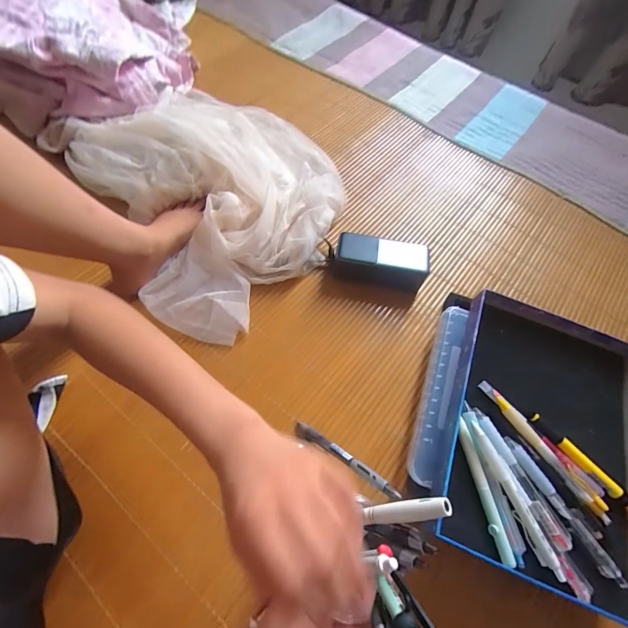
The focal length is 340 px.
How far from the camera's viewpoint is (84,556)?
1.092 feet

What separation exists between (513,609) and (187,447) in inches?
14.22

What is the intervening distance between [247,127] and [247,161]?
105 mm

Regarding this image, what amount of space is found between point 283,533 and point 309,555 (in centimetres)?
1.6

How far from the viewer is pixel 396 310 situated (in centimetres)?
47.8

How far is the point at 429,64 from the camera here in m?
0.747

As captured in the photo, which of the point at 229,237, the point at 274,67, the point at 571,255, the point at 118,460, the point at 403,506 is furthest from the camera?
the point at 274,67

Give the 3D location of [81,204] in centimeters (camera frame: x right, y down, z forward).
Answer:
(-22.0, -10.4, 32.0)

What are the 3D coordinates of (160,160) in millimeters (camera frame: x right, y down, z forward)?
(-228, -227, 500)

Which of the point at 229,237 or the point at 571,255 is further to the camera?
the point at 571,255

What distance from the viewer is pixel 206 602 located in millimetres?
310

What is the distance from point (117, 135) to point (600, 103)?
4.461 ft

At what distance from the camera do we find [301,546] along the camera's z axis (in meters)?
0.164

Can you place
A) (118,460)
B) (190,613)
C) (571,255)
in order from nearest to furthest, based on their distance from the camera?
(190,613), (118,460), (571,255)

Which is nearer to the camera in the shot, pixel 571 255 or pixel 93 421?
pixel 93 421

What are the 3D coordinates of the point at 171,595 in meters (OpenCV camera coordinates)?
(-0.131, 0.260, 0.312)

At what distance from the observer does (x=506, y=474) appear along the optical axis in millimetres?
312

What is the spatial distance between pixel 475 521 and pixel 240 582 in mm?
227

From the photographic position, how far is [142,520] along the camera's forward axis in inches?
13.61

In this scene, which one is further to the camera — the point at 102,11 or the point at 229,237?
the point at 102,11

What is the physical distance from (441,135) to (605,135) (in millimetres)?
336

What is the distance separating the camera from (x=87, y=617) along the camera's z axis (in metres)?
0.306

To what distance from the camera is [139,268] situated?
42.7cm
